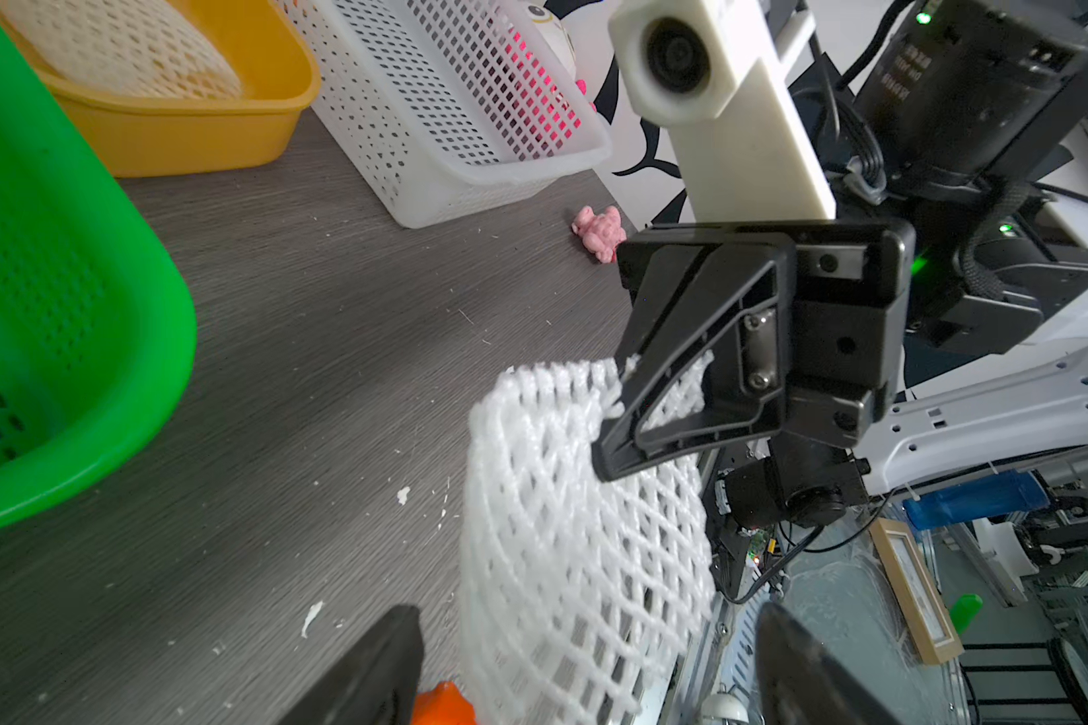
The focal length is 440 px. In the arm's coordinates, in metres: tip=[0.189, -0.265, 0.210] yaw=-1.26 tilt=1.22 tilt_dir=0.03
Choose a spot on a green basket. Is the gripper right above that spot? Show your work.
Green basket: pixel (61, 298)
Going straight down, the gripper lands at: (335, 695)
Error right in the image ~ -0.155 m
Error up in the image ~ 0.114 m
Image right, in the arm's axes = (cos(yaw), sin(yaw)) = (cos(-1.26), sin(-1.26)) = (0.306, -0.952)
Image up, in the arm's axes = (-sin(yaw), cos(yaw)) = (0.952, 0.306)
Move = error right * image right + error up * image up = -0.155 * (0.306, -0.952) + 0.114 * (0.952, 0.306) = (0.061, 0.182) m
Target = tip + move = (0.189, -0.265) + (0.061, 0.182) = (0.250, -0.083) m
Distance to move = sqrt(0.061**2 + 0.182**2) = 0.192 m
Lined up (within 0.02 m)? 0.192 >= 0.02, so no
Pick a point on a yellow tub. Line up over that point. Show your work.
Yellow tub: pixel (149, 136)
Going straight down, the gripper lands at: (335, 695)
Error right in the image ~ -0.178 m
Error up in the image ~ 0.223 m
Image right, in the arm's axes = (cos(yaw), sin(yaw)) = (cos(-1.26), sin(-1.26)) = (0.306, -0.952)
Image up, in the arm's axes = (-sin(yaw), cos(yaw)) = (0.952, 0.306)
Move = error right * image right + error up * image up = -0.178 * (0.306, -0.952) + 0.223 * (0.952, 0.306) = (0.158, 0.238) m
Target = tip + move = (0.189, -0.265) + (0.158, 0.238) = (0.347, -0.027) m
Distance to move = sqrt(0.158**2 + 0.238**2) = 0.286 m
Already lined up (within 0.02 m)? 0.286 >= 0.02, so no
